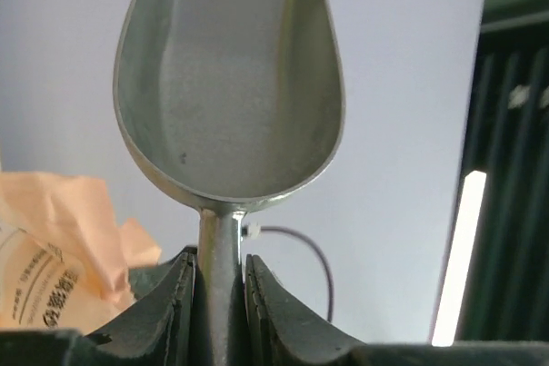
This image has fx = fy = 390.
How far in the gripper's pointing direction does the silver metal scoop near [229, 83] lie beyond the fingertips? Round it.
7 cm
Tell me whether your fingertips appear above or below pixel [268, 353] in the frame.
above
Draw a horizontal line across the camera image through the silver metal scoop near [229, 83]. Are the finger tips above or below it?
below
